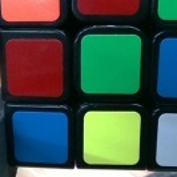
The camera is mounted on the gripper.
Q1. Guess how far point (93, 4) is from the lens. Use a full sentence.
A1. Along the camera's viewing axis, point (93, 4) is 2.8 inches out.

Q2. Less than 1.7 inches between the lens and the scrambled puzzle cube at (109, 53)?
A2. no

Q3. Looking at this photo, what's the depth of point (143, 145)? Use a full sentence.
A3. The camera sees point (143, 145) at a depth of 3.1 inches.

